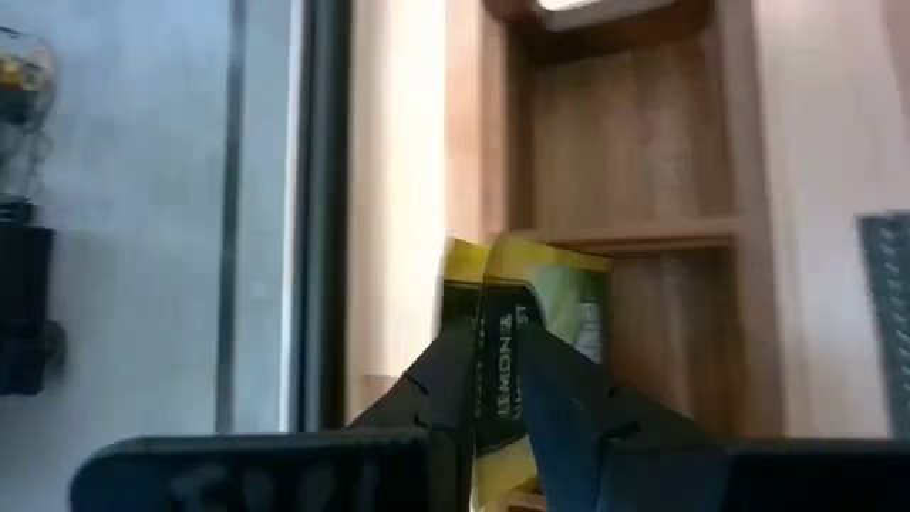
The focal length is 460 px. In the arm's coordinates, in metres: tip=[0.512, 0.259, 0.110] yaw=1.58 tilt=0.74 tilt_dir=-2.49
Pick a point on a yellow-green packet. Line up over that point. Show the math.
Yellow-green packet: pixel (548, 307)
Going straight down, the gripper lands at: (501, 340)
Gap right in the picture ≈ 0.005 m
Gap up in the picture ≈ 0.010 m
Picture right, in the arm's axes = (cos(yaw), sin(yaw)) = (cos(1.58), sin(1.58)) = (-0.009, 1.000)
Picture up, in the arm's axes = (-sin(yaw), cos(yaw)) = (-1.000, -0.009)
Move = gap right * picture right + gap up * picture up = 0.005 * (-0.009, 1.000) + 0.010 * (-1.000, -0.009) = (-0.010, 0.005) m
Target = tip + move = (0.512, 0.259) + (-0.010, 0.005) = (0.502, 0.264) m
Distance to move = sqrt((-0.010)^2 + 0.005^2) = 0.011 m
Lined up before the move (within 0.02 m)? 0.011 < 0.02, so yes
